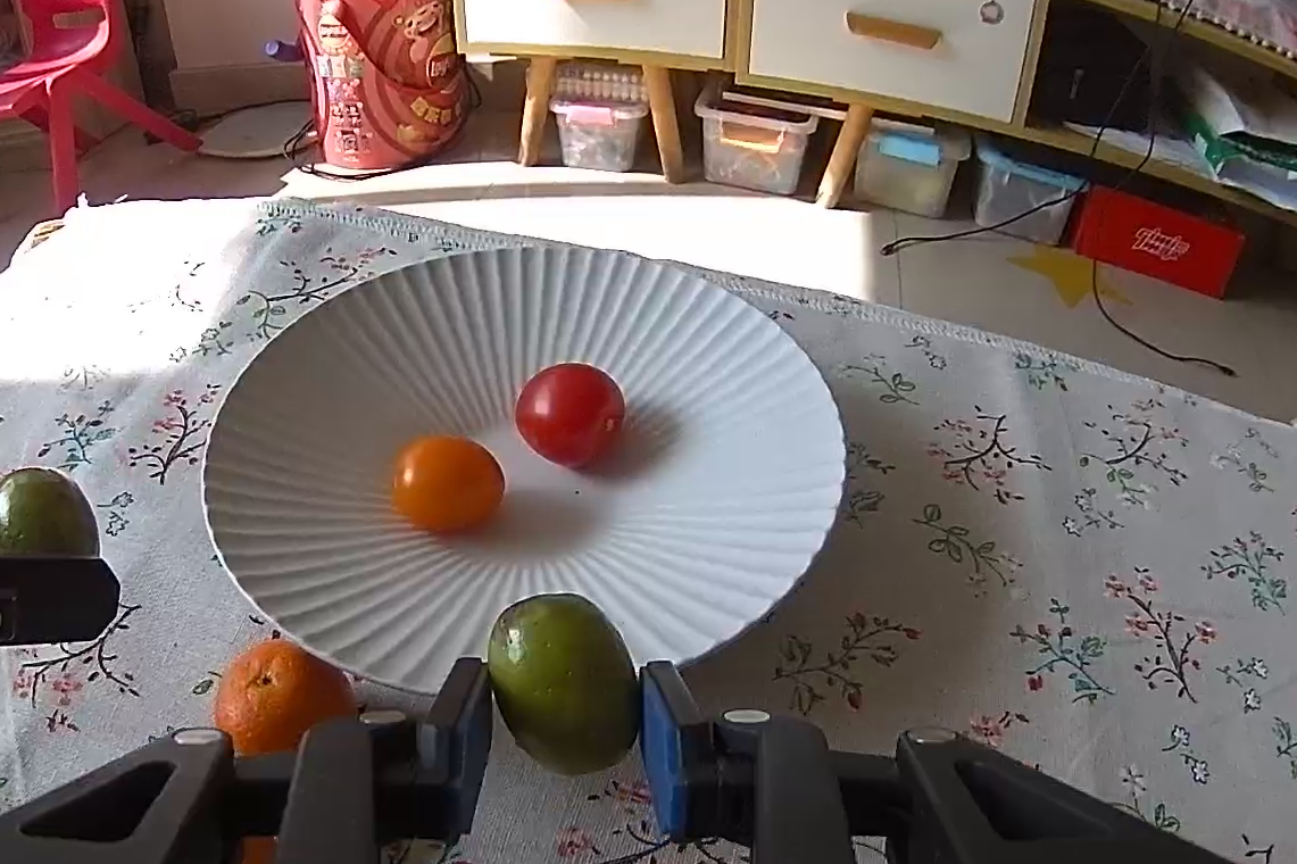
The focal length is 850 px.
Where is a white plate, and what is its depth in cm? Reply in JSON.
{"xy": [682, 327], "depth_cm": 32.4}
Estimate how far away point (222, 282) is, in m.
0.404
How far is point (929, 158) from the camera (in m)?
1.054
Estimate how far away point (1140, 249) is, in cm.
101.0
